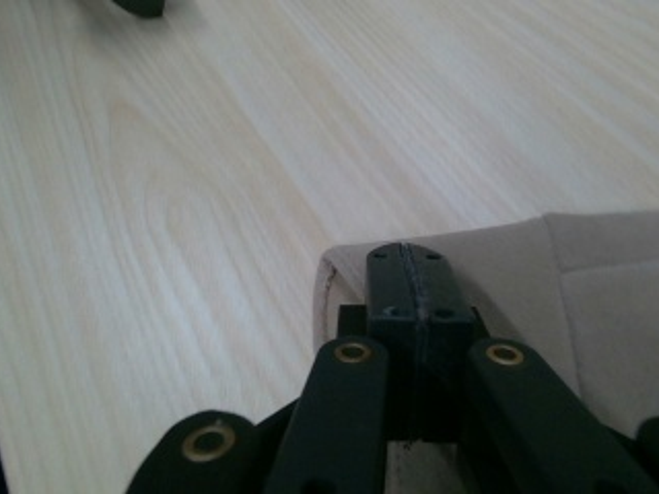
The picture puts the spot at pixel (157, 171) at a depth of 151 millimeters.
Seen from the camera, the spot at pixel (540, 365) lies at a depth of 65 millimeters.
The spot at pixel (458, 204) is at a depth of 123 millimeters.
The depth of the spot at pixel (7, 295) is 148 millimeters.
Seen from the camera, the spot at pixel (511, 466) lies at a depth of 54 millimeters.
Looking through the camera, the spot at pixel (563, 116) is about 126 millimeters away.
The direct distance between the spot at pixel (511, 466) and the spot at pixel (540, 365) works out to 17 millimeters.
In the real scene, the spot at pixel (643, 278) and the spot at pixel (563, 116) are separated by 59 millimeters, point to point.
